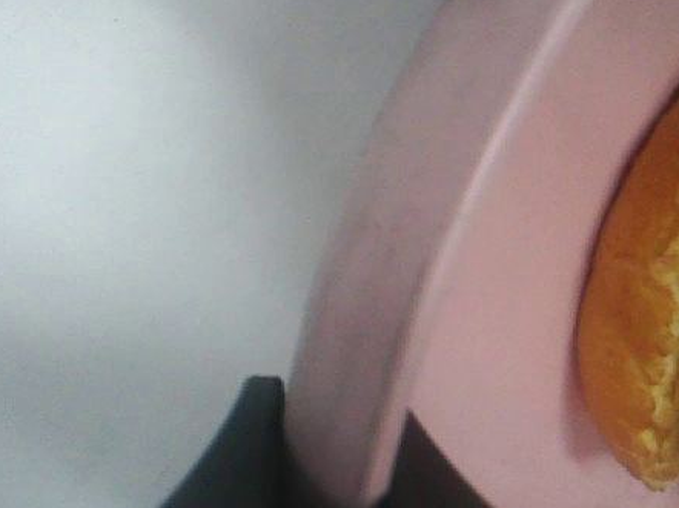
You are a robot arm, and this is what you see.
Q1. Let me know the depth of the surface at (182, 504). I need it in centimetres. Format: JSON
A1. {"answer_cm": 8.1}

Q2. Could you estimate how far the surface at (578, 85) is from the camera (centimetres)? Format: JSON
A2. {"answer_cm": 13.8}

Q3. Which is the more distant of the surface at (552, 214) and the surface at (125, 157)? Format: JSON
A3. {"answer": "surface at (125, 157)"}

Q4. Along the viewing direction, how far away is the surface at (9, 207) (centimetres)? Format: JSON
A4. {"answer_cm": 20.8}

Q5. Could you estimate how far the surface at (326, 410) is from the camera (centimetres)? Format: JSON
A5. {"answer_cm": 8.6}

